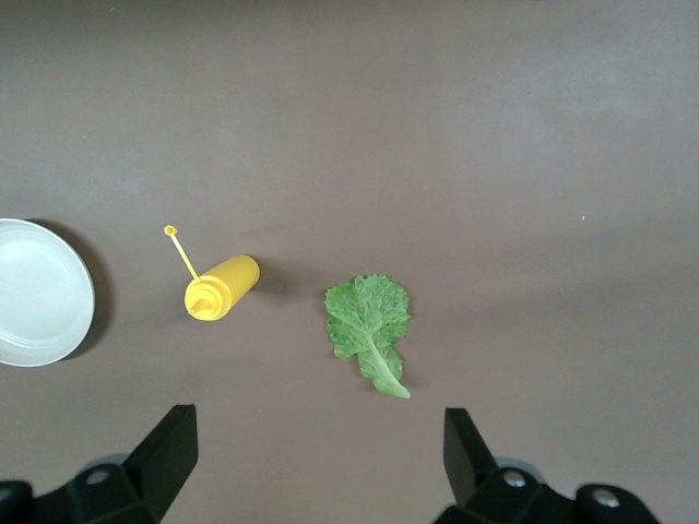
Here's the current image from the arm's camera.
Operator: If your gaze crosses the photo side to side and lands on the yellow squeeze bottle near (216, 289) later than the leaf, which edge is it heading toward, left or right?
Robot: left
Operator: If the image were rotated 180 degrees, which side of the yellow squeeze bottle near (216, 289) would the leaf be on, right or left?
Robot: left
